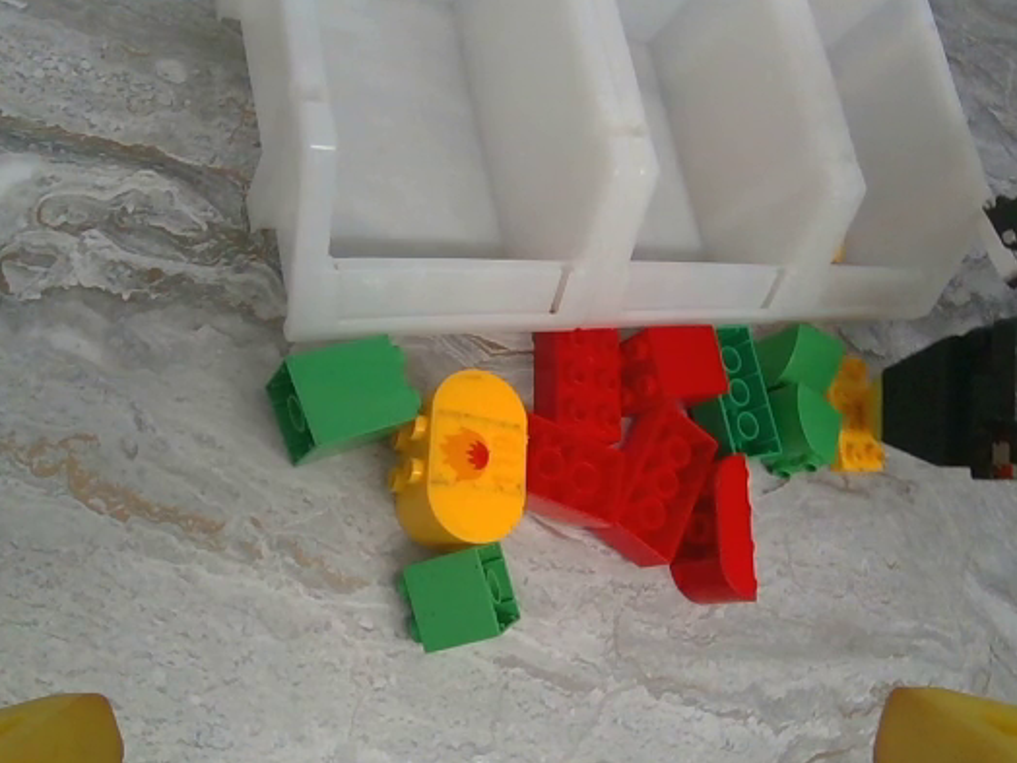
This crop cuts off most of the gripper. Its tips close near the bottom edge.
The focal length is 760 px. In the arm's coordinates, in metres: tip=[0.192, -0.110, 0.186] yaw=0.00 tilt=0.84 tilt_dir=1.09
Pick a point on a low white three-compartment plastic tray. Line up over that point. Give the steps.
Low white three-compartment plastic tray: pixel (437, 290)
Spot straight below the gripper: (241, 693)
Gap right in the image ≈ 0.050 m
Gap up in the image ≈ 0.137 m
Image right, in the arm's axes = (cos(yaw), sin(yaw)) = (cos(0.00), sin(0.00)) = (1.000, 0.000)
Image up, in the arm's axes = (-sin(yaw), cos(yaw)) = (0.000, 1.000)
Move = gap right × image right + gap up × image up = 0.050 × (1.000, 0.000) + 0.137 × (0.000, 1.000) = (0.050, 0.137) m
Goal = tip + move = (0.192, -0.110) + (0.050, 0.137) = (0.242, 0.027) m
Distance to move = √(0.050² + 0.137²) = 0.146 m
Lined up before the move (within 0.02 m)? 0.146 ≥ 0.02, so no
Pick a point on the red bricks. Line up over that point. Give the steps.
Red bricks: pixel (629, 449)
Spot straight below the gripper: (241, 693)
Gap right in the image ≈ 0.150 m
Gap up in the image ≈ 0.097 m
Image right, in the arm's axes = (cos(yaw), sin(yaw)) = (cos(0.00), sin(0.00)) = (1.000, 0.000)
Image up, in the arm's axes = (-sin(yaw), cos(yaw)) = (0.000, 1.000)
Move = gap right × image right + gap up × image up = 0.150 × (1.000, 0.000) + 0.097 × (0.000, 1.000) = (0.150, 0.097) m
Goal = tip + move = (0.192, -0.110) + (0.150, 0.097) = (0.342, -0.013) m
Distance to move = √(0.150² + 0.097²) = 0.179 m
Lined up before the move (within 0.02 m)? 0.179 ≥ 0.02, so no
